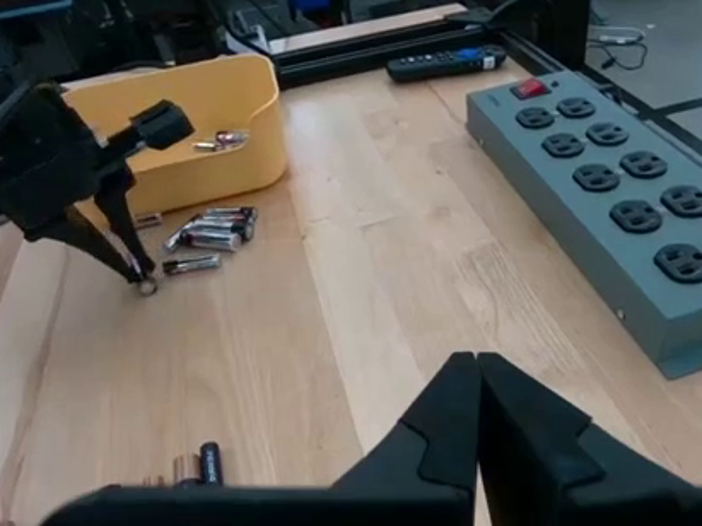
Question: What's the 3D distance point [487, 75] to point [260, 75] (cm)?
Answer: 25

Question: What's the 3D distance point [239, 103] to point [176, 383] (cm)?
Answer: 33

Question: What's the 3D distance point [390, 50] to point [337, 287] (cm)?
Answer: 40

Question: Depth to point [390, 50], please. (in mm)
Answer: 684

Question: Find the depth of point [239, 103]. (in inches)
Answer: 23

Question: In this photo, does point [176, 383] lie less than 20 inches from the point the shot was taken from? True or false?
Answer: True

